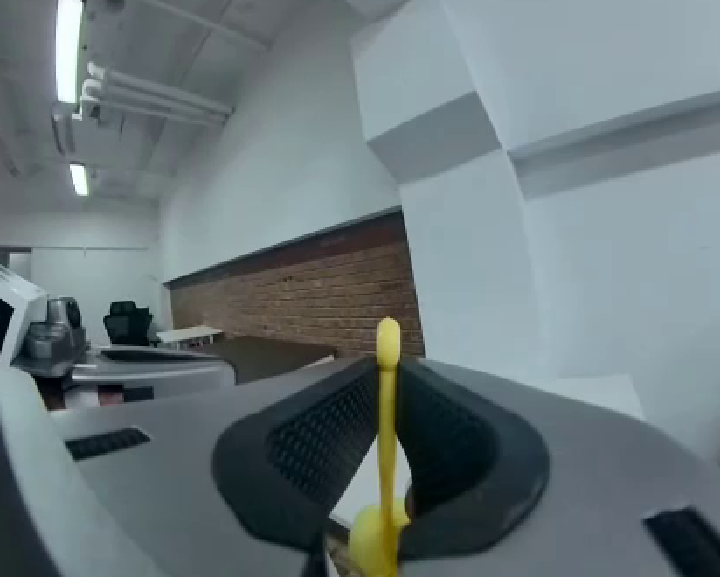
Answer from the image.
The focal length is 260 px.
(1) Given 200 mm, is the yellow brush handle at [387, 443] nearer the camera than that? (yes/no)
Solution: Yes.
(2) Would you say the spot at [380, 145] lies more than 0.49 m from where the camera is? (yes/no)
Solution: Yes.
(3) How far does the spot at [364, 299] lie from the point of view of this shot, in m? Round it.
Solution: 1.31
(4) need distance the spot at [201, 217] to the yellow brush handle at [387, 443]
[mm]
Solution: 2939
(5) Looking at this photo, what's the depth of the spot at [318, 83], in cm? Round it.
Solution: 117
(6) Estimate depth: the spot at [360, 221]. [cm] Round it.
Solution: 117
